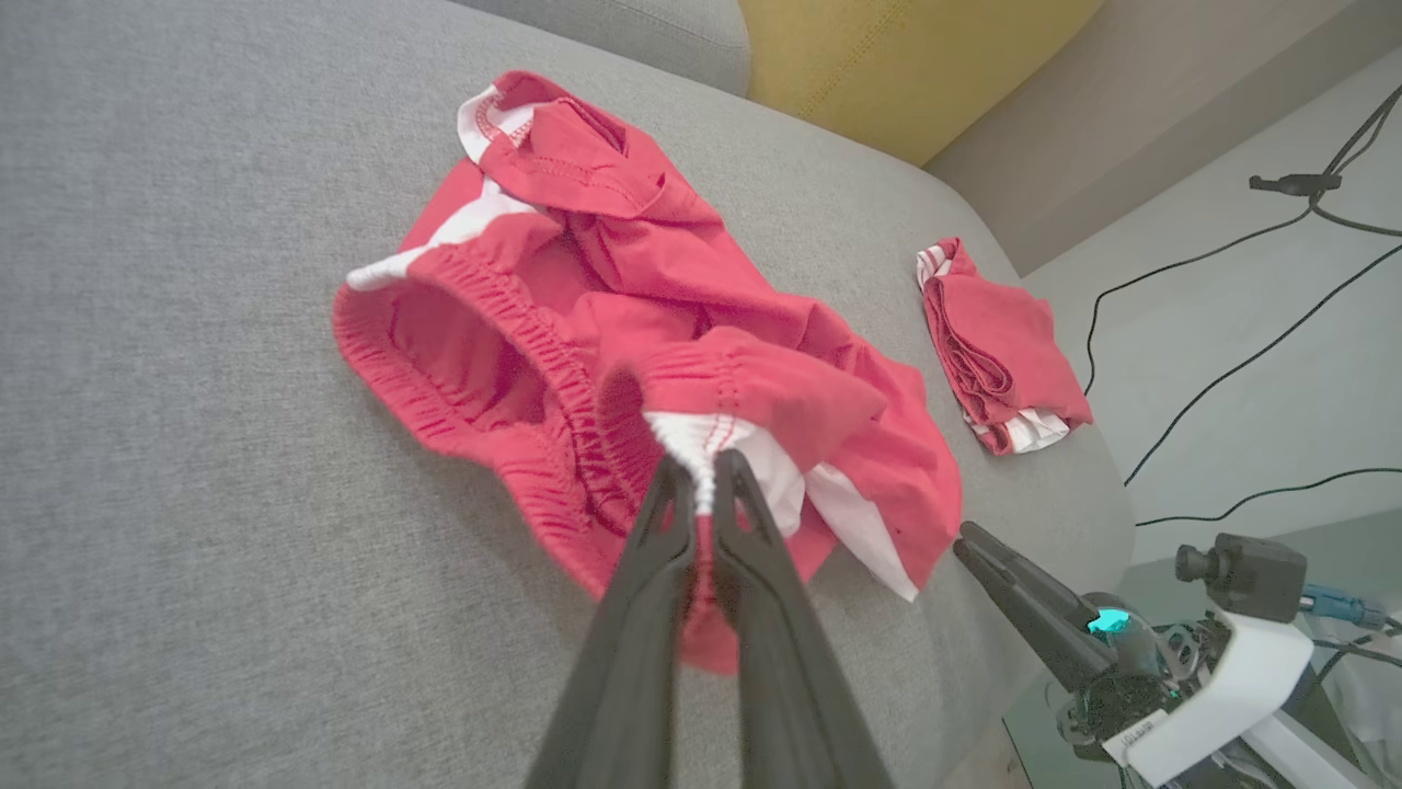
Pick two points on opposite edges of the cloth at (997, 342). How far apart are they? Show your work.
Actual size ≈ 17.9 cm
Opposite edges: (956, 237), (1040, 448)
Size in pixels = √((1040 − 956)² + (448 − 237)²) = 227 px
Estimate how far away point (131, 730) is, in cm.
11.8
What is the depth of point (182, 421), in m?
0.144
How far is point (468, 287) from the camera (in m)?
0.146
